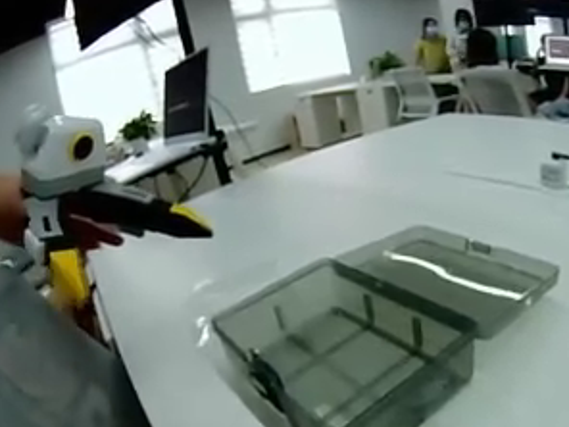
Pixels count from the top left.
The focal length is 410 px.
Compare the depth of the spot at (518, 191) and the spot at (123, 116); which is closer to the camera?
spot at (518, 191)
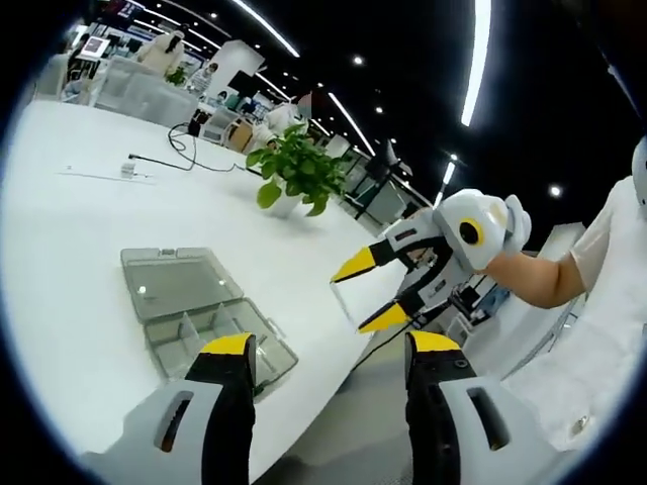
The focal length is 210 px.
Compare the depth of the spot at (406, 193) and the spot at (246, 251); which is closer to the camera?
spot at (246, 251)
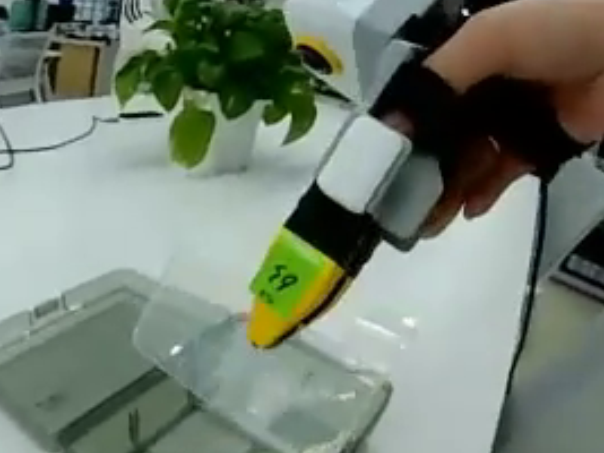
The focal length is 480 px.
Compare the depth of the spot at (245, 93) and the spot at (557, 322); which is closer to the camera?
spot at (245, 93)
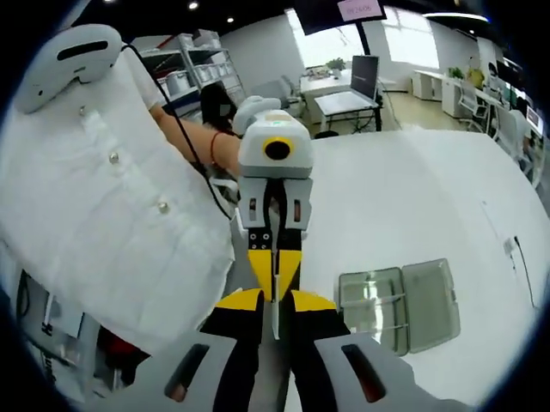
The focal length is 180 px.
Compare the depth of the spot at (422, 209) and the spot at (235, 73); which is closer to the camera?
spot at (422, 209)
